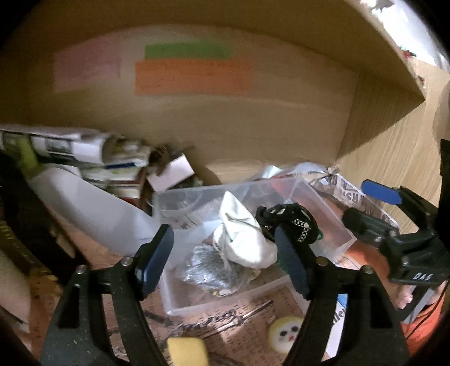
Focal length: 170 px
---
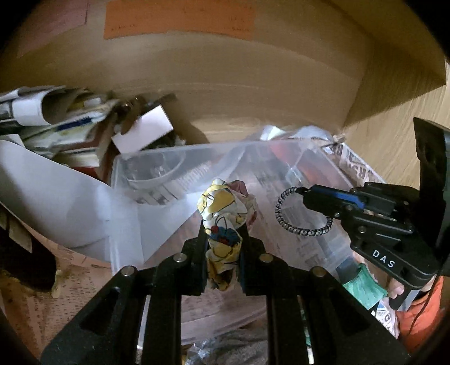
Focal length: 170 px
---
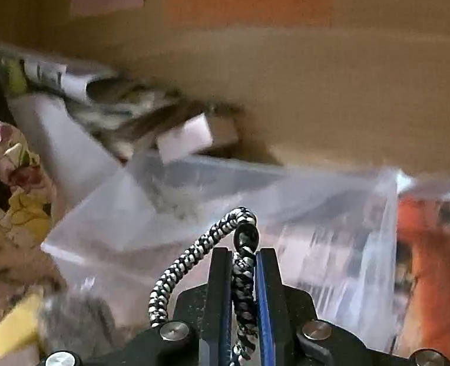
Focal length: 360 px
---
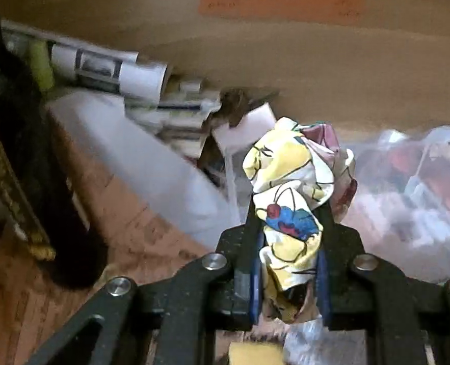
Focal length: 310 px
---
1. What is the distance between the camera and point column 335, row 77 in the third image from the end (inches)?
roughly 10.3 inches
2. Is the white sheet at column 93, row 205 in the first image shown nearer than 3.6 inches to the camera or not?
nope
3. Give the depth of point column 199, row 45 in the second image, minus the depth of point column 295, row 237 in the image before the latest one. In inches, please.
-6.8 inches
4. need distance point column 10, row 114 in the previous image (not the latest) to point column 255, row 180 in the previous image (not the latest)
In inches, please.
roughly 11.3 inches
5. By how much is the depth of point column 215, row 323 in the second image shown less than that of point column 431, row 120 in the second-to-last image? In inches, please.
8.5 inches
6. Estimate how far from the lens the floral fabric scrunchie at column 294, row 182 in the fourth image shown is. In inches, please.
roughly 3.6 inches
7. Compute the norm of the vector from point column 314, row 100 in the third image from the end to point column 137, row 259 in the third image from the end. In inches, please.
roughly 15.9 inches
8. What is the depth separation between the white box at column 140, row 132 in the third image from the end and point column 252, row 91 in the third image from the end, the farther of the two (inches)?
roughly 3.2 inches
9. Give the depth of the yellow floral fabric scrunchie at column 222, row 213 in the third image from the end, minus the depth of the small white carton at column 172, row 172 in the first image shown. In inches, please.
-6.7 inches
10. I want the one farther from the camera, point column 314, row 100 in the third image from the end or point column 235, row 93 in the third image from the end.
point column 314, row 100 in the third image from the end
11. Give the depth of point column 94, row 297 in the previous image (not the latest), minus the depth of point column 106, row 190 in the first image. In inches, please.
1.9 inches
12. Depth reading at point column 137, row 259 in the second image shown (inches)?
roughly 5.8 inches
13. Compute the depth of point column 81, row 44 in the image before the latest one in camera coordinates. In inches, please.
roughly 19.6 inches
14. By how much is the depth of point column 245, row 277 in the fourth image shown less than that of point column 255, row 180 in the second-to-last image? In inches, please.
10.5 inches
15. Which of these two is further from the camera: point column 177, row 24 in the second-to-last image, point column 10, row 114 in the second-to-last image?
point column 177, row 24 in the second-to-last image
